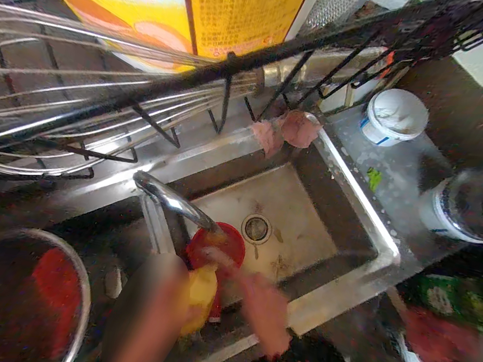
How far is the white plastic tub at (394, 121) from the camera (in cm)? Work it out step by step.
Edge pixels: (361, 121), (428, 121)
Actual span: about 25.9 cm
Apparent span = 428 - 361 = 67 px
Focal length: about 210 px
Distance = focal length * actual span / apparent span = 210 * 25.9 / 67 = 81.2 cm
